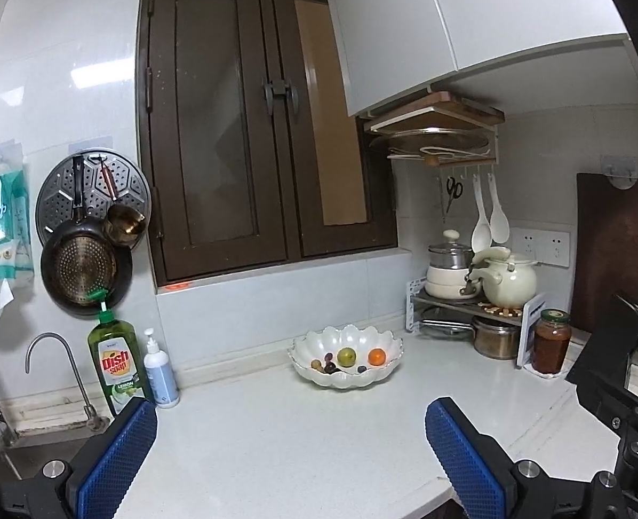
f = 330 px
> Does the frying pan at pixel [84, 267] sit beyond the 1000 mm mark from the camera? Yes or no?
No
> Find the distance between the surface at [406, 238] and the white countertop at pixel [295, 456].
773 mm
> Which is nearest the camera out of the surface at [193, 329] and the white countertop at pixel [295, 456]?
The white countertop at pixel [295, 456]
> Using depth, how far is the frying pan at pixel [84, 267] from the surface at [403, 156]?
798 mm
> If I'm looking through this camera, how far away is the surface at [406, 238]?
1054 mm
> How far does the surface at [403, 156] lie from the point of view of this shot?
802 mm
